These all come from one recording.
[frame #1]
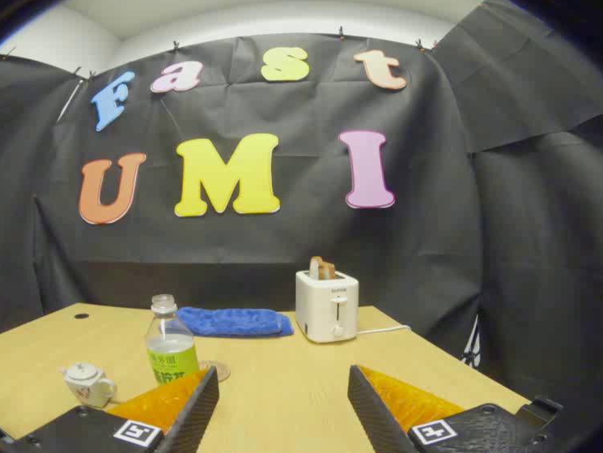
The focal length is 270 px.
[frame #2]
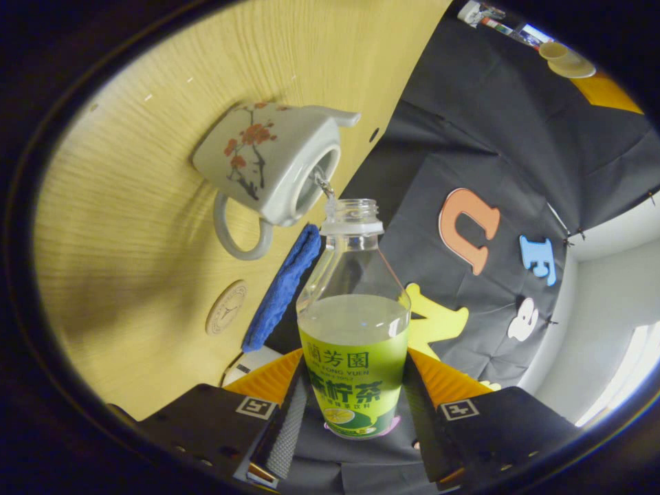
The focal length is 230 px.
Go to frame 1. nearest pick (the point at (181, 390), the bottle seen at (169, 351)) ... the point at (181, 390)
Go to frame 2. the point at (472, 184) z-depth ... 81.4 cm
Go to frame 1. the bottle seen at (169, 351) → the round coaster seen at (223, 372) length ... 22.3 cm
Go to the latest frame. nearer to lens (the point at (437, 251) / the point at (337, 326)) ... the point at (337, 326)
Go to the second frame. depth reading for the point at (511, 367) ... 68.2 cm
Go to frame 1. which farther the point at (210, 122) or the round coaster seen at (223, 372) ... the point at (210, 122)
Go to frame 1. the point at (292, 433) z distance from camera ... 23.2 cm
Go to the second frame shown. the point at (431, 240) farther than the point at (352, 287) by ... 64.0 cm
